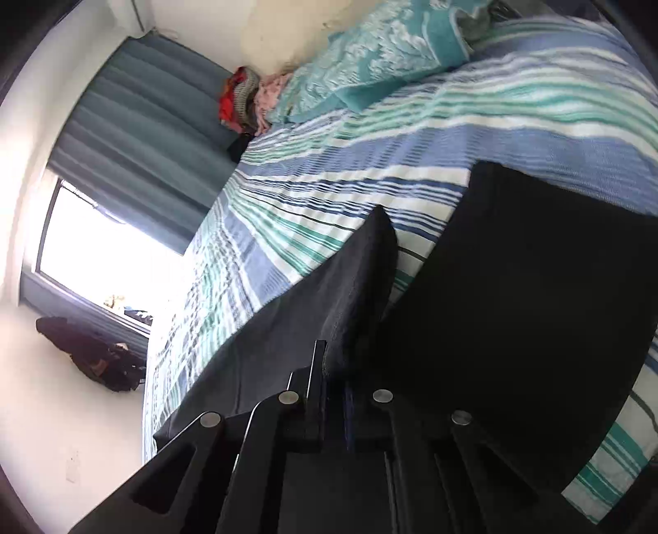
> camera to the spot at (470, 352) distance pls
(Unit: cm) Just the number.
10.5
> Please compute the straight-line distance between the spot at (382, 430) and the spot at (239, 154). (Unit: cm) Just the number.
228.4
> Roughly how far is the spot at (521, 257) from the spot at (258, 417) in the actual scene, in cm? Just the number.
13.1
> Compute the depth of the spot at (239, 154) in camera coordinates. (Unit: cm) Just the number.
187.1
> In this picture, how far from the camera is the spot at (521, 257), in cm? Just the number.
9.8
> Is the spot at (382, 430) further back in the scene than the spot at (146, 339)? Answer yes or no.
no
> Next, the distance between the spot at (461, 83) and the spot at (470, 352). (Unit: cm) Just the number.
27.8
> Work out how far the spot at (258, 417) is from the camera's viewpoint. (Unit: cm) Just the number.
6.8
